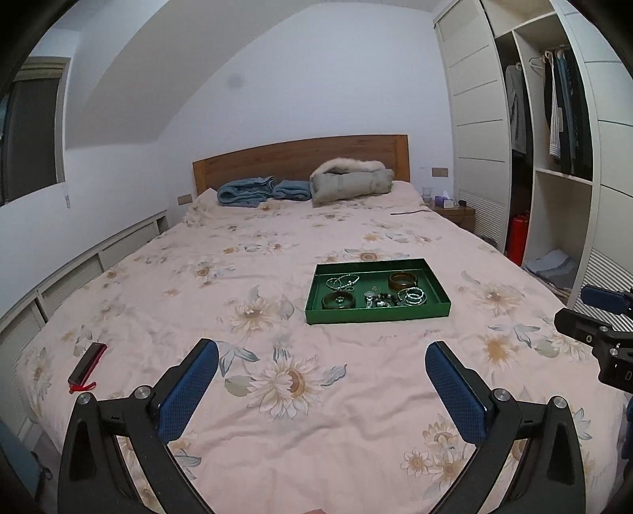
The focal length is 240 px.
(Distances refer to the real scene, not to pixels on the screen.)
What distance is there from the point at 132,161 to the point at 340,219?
6.206ft

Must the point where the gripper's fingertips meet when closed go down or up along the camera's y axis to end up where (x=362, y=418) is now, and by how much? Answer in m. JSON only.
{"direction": "down", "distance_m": 0.169}

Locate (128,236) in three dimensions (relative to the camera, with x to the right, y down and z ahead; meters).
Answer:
(-1.597, -0.272, 1.530)

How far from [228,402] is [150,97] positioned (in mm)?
2177

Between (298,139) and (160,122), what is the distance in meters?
1.35

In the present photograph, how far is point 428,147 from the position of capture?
1.79m

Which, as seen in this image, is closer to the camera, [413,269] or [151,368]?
[151,368]

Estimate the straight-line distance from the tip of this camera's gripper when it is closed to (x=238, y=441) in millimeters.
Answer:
258

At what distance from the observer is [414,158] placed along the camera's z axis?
1836 mm

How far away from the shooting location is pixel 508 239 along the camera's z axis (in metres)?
1.35

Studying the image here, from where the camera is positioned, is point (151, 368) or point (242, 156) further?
point (242, 156)

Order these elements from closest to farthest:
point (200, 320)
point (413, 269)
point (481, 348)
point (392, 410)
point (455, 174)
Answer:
point (392, 410) < point (481, 348) < point (200, 320) < point (413, 269) < point (455, 174)

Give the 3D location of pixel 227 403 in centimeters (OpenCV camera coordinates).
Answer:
(-14.4, 20.4, 30.9)

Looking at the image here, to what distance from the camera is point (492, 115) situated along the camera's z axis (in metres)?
1.12

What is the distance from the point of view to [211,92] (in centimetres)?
158.1

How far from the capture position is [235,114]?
1685mm

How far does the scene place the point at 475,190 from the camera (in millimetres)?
1617

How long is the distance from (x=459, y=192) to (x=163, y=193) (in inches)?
110.75

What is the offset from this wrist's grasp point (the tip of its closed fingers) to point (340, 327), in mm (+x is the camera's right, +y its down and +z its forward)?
(37, 79, 336)

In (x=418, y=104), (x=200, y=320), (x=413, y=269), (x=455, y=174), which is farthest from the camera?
(x=455, y=174)

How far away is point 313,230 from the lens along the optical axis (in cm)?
108.7

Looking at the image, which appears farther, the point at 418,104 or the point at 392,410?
the point at 418,104

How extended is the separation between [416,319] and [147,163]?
244.5 cm

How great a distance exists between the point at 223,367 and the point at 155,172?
2.31 meters

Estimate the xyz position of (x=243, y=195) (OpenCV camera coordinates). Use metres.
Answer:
(-0.553, -0.524, 1.610)

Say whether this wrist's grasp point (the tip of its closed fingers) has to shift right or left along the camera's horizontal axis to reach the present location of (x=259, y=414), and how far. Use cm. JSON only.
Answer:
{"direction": "left", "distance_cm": 8.9}

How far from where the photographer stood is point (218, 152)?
1.82 metres
